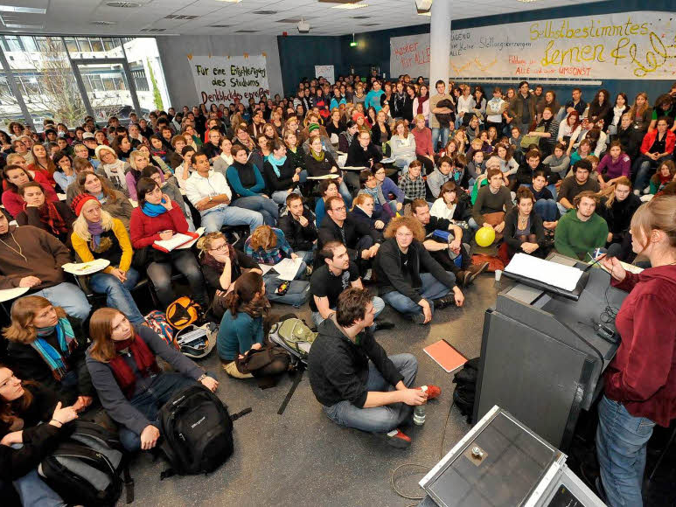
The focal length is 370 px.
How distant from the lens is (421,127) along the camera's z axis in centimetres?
691

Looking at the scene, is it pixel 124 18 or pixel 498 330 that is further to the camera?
pixel 124 18

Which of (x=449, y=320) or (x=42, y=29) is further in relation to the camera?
(x=42, y=29)

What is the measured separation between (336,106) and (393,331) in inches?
352

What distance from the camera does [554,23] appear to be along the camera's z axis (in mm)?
8389

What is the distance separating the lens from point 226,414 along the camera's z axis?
2516 millimetres

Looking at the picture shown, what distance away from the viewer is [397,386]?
2.42 metres

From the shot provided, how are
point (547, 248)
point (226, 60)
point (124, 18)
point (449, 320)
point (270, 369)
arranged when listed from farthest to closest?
1. point (226, 60)
2. point (124, 18)
3. point (547, 248)
4. point (449, 320)
5. point (270, 369)

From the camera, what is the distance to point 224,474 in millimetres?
2386

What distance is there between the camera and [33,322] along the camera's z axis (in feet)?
8.50

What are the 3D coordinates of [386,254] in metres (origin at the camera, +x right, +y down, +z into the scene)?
(0.48, 0.01, 3.46)

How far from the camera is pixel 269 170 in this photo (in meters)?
5.57

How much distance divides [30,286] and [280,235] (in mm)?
2126

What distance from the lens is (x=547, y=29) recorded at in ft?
28.2

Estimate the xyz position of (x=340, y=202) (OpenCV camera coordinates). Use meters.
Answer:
(0.05, -0.54, 3.93)

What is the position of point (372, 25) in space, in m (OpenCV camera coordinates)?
(1.13, -7.14, 11.48)

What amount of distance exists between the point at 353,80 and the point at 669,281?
549 inches

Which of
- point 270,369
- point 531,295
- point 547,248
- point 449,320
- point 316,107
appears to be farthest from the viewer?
point 316,107

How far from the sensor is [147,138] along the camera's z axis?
909 cm

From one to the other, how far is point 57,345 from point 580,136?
7.82 meters

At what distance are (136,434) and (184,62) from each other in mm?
13106

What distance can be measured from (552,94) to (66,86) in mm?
12593

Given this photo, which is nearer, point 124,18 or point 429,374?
point 429,374
